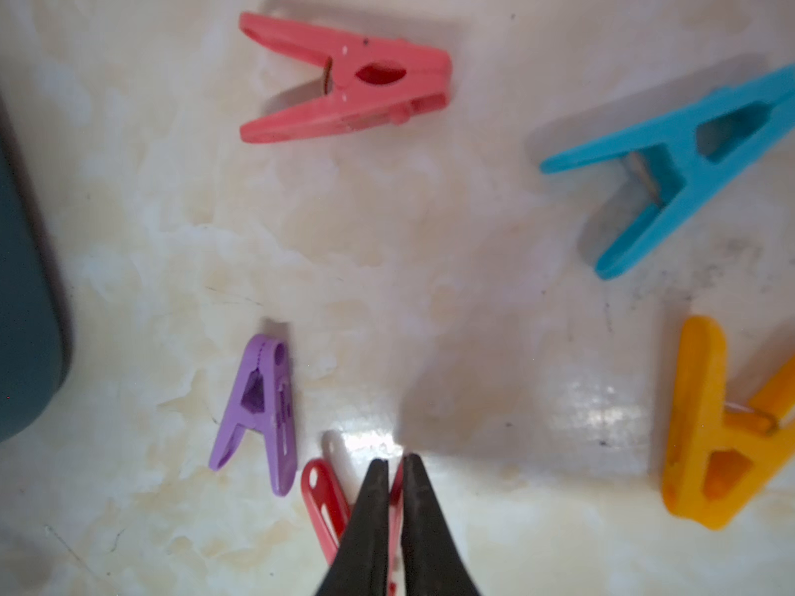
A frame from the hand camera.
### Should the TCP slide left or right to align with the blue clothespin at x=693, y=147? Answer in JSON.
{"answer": "right"}

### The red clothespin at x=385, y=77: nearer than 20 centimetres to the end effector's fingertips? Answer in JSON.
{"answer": true}

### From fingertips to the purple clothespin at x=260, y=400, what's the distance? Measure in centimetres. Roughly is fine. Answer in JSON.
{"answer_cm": 5}

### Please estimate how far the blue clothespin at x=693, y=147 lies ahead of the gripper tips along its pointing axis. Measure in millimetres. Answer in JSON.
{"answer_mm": 13}

